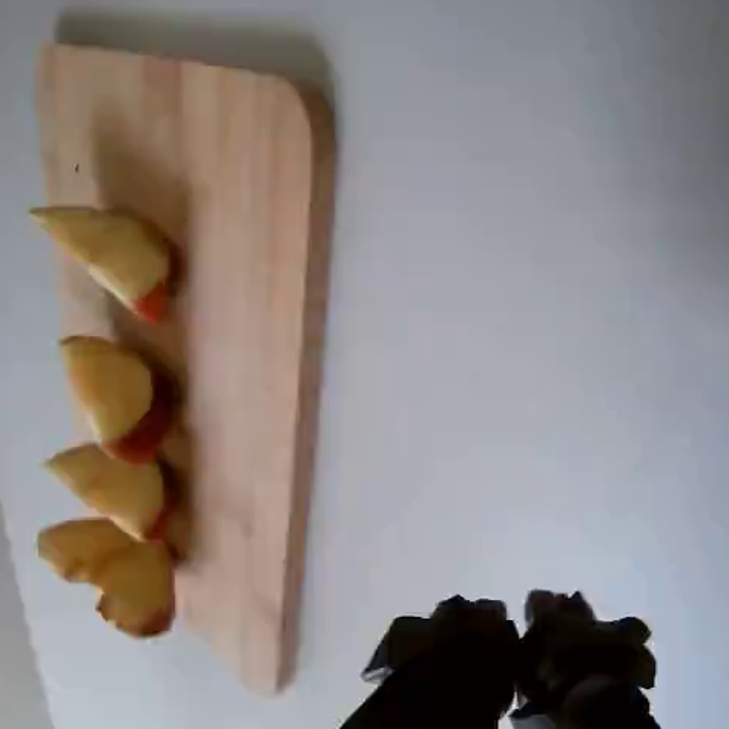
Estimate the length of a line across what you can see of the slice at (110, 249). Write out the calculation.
Physical size ≈ 2.2 cm
Edge pixels: (89, 272), (139, 220)
Size in pixels = √((139 - 89)² + (272 - 220)²) = 72 px
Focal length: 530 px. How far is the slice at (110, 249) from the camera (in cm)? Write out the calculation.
Distance from the camera = focal length × physical size / size in pixels = 530 × 2.2 / 72 = 16.2 cm
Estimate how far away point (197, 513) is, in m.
0.20
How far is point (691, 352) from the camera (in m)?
0.09
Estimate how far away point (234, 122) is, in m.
0.13
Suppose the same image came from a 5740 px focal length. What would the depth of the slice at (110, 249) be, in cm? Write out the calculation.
Distance from the camera = focal length × physical size / size in pixels = 5740 × 2.2 / 72 = 175.4 cm
